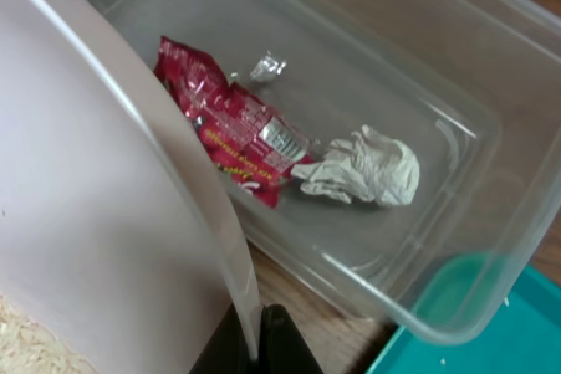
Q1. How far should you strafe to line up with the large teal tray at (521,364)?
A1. 0.166m to the right to line up with the large teal tray at (521,364).

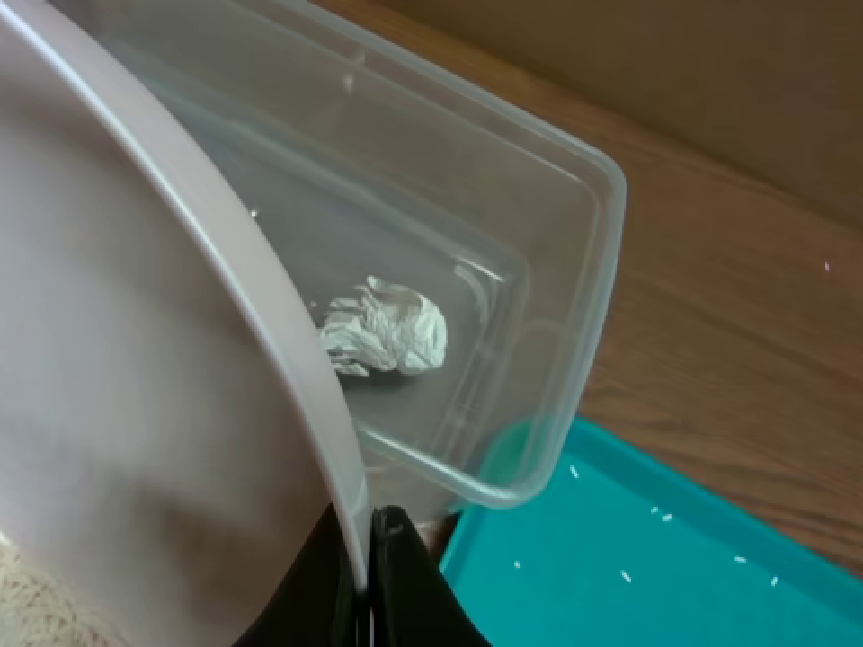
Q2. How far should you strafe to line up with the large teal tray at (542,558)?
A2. 0.085m to the right to line up with the large teal tray at (542,558).

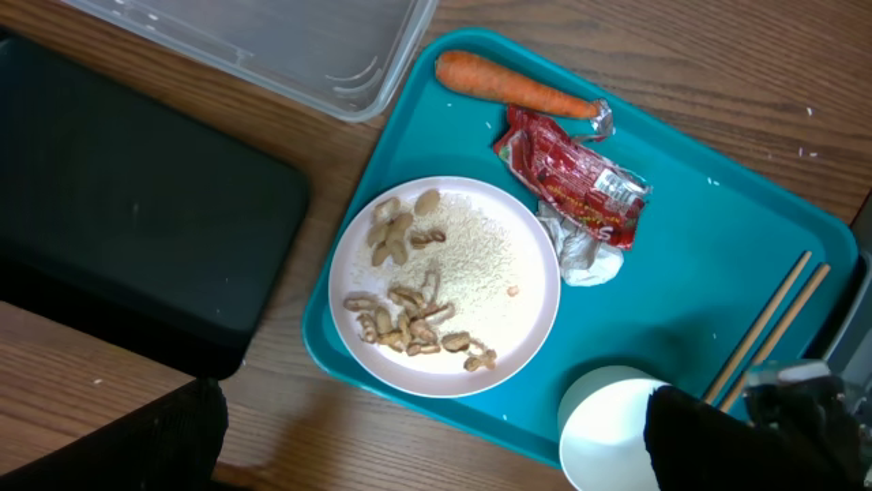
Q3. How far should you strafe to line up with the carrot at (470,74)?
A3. 0.024m to the right to line up with the carrot at (470,74).

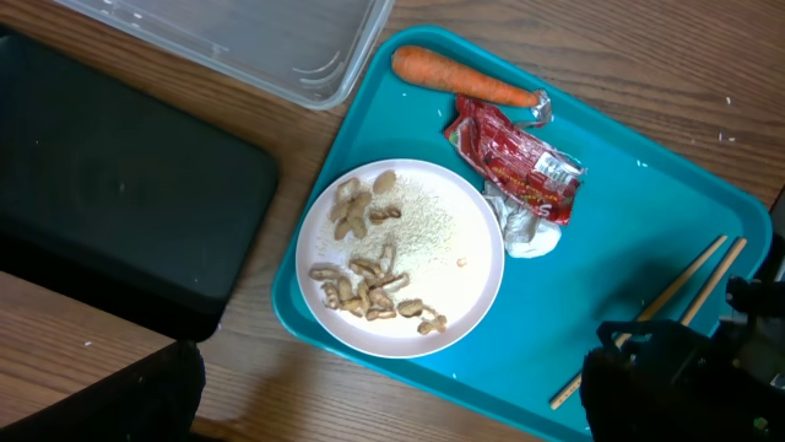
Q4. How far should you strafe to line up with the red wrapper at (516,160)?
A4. 0.107m to the right to line up with the red wrapper at (516,160).

